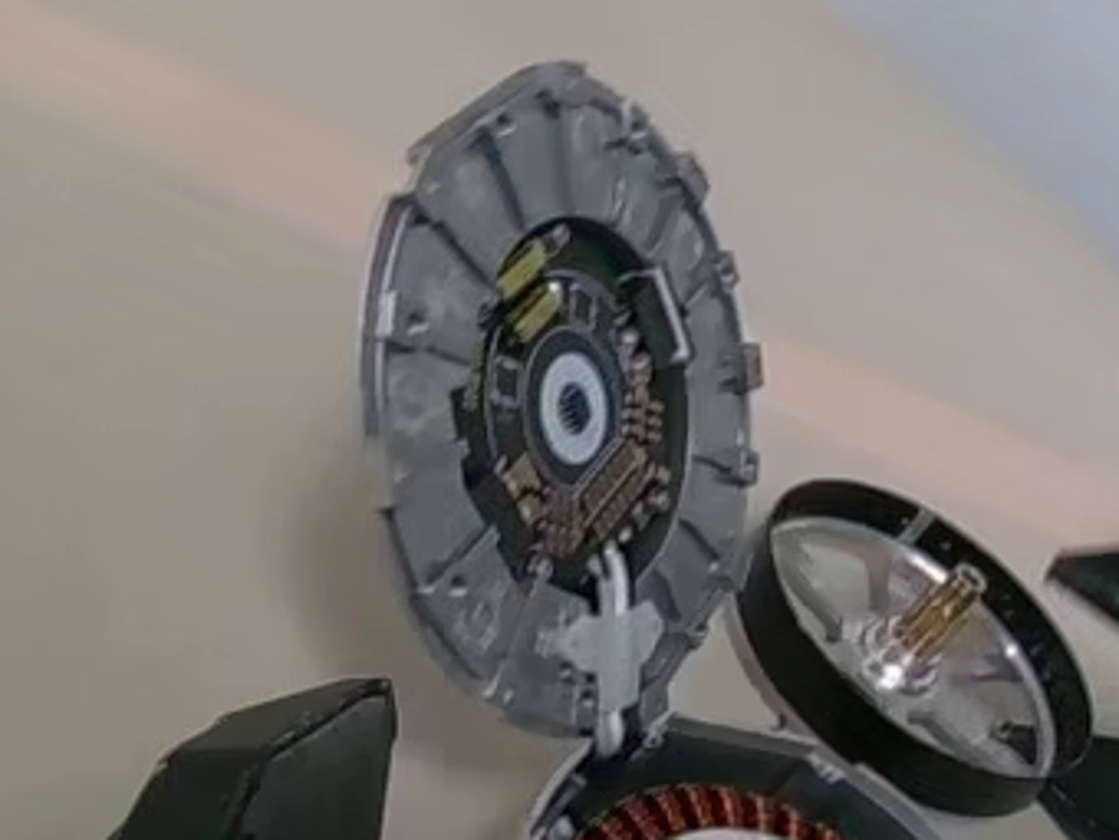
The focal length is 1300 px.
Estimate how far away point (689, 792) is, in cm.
19.4
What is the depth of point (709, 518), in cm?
20.8
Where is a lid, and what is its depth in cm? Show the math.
Position in the image: (557, 354)
Opposite edges: (561, 64), (561, 732)
Apparent size = 732 − 64 = 668 px
Actual size ≈ 9.1 cm
Distance = focal length × actual size ÷ apparent size = 1300 × 9.1 ÷ 668 = 17.7 cm
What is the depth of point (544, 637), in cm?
17.5
